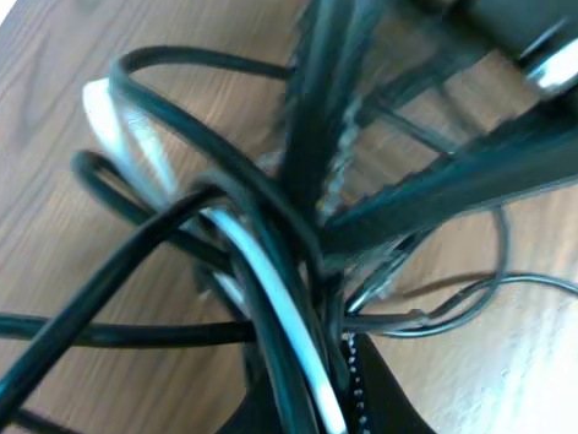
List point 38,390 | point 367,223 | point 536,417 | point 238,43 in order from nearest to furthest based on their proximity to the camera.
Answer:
point 367,223, point 536,417, point 38,390, point 238,43

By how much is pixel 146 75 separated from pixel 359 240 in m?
0.309

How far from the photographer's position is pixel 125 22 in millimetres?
364

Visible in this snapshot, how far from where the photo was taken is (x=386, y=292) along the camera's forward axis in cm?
22.7

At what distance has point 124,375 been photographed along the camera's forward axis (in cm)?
25.7

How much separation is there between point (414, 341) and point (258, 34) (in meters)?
0.255

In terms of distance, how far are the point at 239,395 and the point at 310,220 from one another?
182 millimetres

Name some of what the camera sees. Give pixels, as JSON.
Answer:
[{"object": "cables", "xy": [276, 289]}]

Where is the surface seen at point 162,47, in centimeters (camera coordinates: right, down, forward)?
(-10.5, -14.2, 34.1)

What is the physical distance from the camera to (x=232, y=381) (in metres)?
0.237

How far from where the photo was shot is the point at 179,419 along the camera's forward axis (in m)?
0.239

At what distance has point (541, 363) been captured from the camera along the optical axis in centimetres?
19.4

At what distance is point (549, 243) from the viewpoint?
0.210 meters

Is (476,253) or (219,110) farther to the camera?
(219,110)

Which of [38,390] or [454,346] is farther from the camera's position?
[38,390]

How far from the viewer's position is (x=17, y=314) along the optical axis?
0.966 ft

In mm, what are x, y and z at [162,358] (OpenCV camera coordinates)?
(-78, 87, 254)
